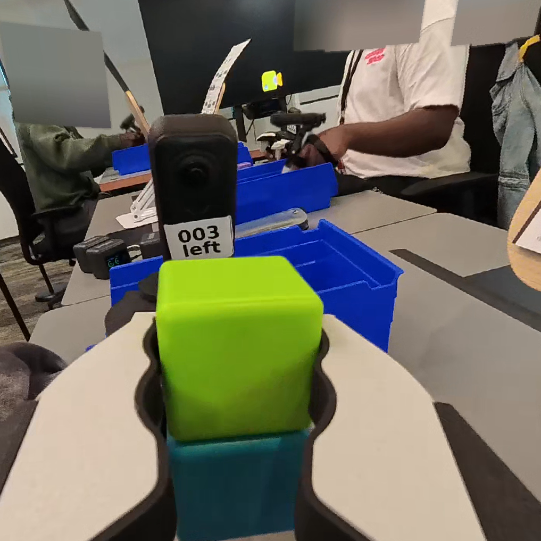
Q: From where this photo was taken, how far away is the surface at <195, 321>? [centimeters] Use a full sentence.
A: The distance from the camera to the surface at <195, 321> is 10.1 centimeters.
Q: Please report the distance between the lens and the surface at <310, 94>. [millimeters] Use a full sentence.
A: From the viewpoint of this photo, the surface at <310, 94> is 4783 millimeters away.
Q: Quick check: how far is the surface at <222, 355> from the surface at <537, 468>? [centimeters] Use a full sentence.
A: As the crow flies, the surface at <222, 355> to the surface at <537, 468> is 29.5 centimeters.
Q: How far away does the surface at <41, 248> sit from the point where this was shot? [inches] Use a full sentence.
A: Along the camera's viewing axis, the surface at <41, 248> is 87.7 inches out.
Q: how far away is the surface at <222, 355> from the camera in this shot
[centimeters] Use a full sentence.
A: The camera sees the surface at <222, 355> at a depth of 10.5 centimeters.
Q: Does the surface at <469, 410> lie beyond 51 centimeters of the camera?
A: Nope.
